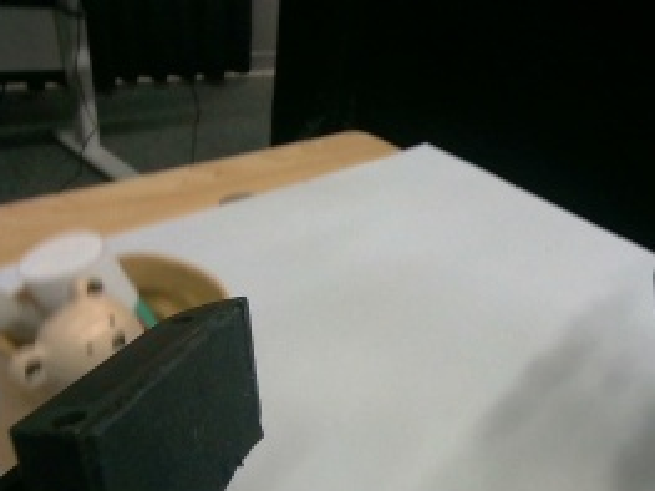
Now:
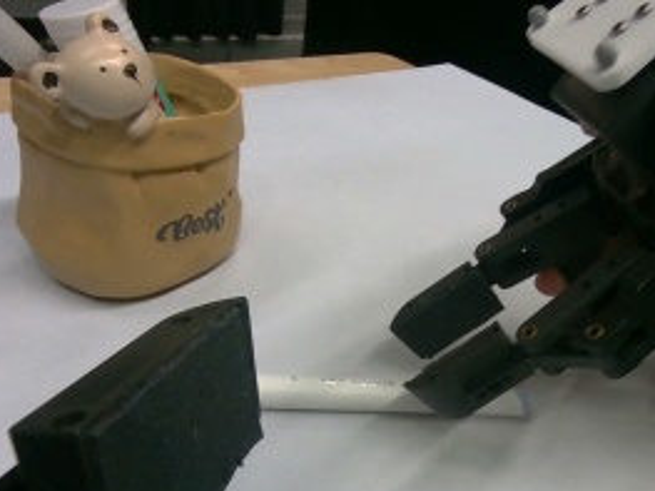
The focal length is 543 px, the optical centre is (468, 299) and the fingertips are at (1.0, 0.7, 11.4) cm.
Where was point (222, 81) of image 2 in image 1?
[203, 271]
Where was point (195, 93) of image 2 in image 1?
[178, 287]
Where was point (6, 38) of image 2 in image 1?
out of view
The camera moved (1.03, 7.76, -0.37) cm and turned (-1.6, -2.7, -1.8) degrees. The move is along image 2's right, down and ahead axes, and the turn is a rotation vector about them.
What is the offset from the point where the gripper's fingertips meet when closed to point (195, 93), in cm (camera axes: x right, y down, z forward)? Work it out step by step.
Match in image 1: (178, 287)
Lens distortion: small
With the camera's turn undone = (178, 287) rotated by (1.6, 2.7, 1.8) degrees = (211, 264)
Disparity in y = 264 − 93 = 171 px
Pixels from centre = 264 − 299 = -35 px
Depth = (focal length × move down − pixels from centre × move ahead) ÷ disparity = (543 × 7.76 − (-35) × (-0.37)) ÷ 171 = (4213.68 − 12.95) ÷ 171 = 4200.73 ÷ 171 = 24.6 cm
Right of the camera = (x − centre x) × depth ÷ focal length = (195 − 468) × 24.6 ÷ 543 = -12.4 cm
Down from the camera = (y − centre y) × depth ÷ focal length = (93 − 299) × 24.6 ÷ 543 = -9.3 cm
From the fingertips = (right, down, depth) − fingertips = (-12.4, -9.3, 24.6) − (1.0, 0.7, 11.4) = (-13.4, -10.0, 13.2) cm
Between the fingers? no
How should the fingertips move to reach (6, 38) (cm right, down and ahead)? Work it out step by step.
Match in image 1: out of view, so can't triangulate
Depth by eye ≈ 17.3 cm
Right of the camera ≈ -14.9 cm
Down from the camera ≈ -8.4 cm
From the fingertips = (right, down, depth) − fingertips = (-14.9, -8.4, 17.3) − (1.0, 0.7, 11.4) = (-15.9, -9.1, 5.9) cm
Between the fingers? no
